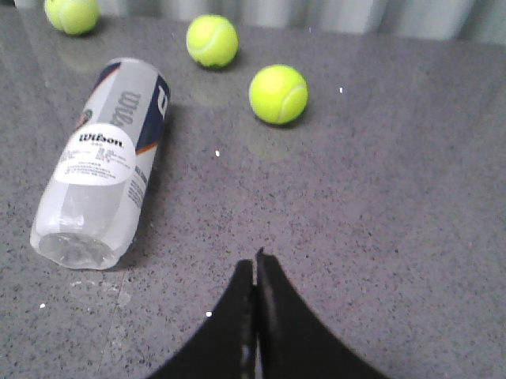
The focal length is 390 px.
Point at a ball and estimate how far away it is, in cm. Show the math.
Location: (278, 87)
Opposite edges: (278, 65), (278, 124)
Span in pixels = 124 - 65 = 59 px
Real span ≈ 6.4 cm
Distance = focal length · real span / span in pixels = 390 · 6.4 / 59 = 42.3 cm
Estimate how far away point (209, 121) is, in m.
0.45
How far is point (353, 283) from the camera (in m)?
0.33
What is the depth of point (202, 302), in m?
0.31
